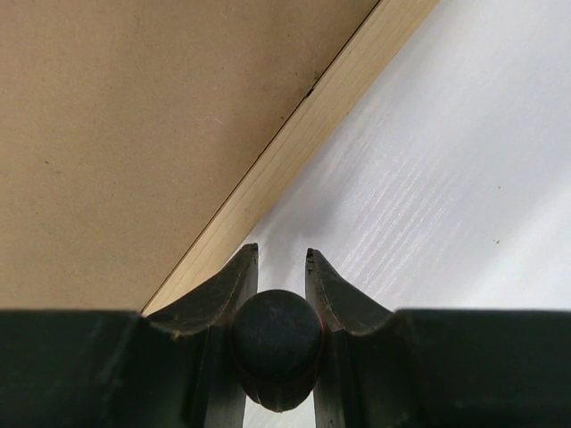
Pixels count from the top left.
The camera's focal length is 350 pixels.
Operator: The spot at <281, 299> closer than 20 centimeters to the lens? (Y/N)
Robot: Y
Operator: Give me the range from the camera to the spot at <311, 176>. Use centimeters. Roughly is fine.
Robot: Approx. 15 centimeters
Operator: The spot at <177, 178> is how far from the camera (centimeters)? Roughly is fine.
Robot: Approx. 14 centimeters
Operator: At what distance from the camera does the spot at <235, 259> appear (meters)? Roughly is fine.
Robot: Approx. 0.13 meters
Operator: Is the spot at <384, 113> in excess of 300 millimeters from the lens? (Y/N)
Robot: N
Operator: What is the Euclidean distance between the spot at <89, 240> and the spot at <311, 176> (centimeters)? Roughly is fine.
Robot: Approx. 10 centimeters
